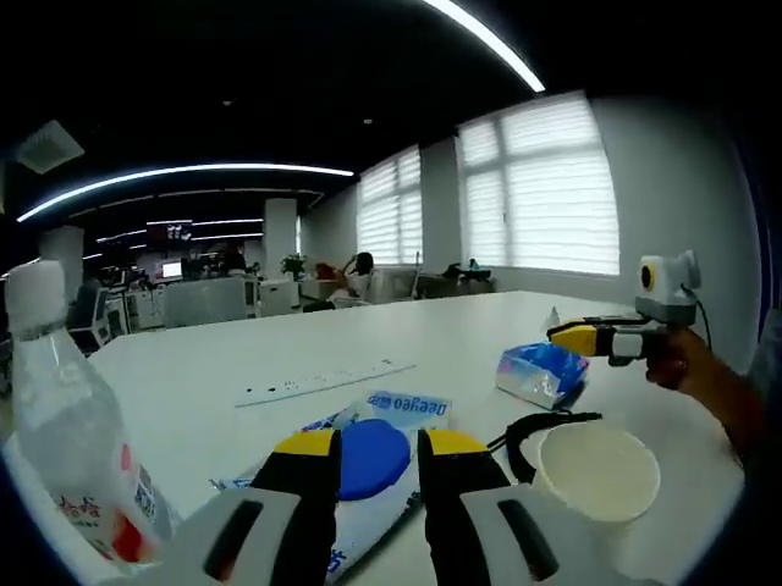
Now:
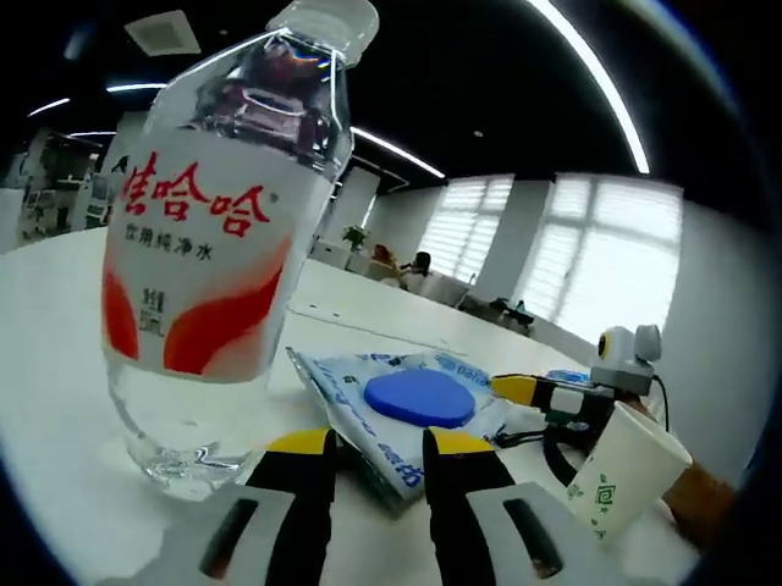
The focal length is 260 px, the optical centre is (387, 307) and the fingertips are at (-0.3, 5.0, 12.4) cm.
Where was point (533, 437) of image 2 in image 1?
[500, 442]
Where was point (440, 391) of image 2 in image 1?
[373, 446]
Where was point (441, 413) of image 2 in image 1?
[375, 475]
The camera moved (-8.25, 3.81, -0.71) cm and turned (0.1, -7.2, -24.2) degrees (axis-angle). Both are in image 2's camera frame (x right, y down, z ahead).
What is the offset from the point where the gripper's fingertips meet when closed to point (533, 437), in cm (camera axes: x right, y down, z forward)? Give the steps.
Match in image 1: (500, 442)
Lens distortion: too large to triangulate
Depth by eye ≈ 20.0 cm
Right of the camera ≈ 14.2 cm
Down from the camera ≈ 12.7 cm
Offset = (right, down, depth) - fingertips = (14.2, 12.7, 20.0) - (-0.3, 5.0, 12.4) = (14.5, 7.7, 7.6) cm
Between the fingers? no
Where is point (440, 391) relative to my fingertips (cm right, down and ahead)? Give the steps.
Match in image 1: (373, 446)
Lens distortion: too large to triangulate
Depth by eye ≈ 19.1 cm
Right of the camera ≈ 4.1 cm
Down from the camera ≈ 6.5 cm
Offset = (right, down, depth) - fingertips = (4.1, 6.5, 19.1) - (-0.3, 5.0, 12.4) = (4.4, 1.5, 6.7) cm
Between the fingers? no
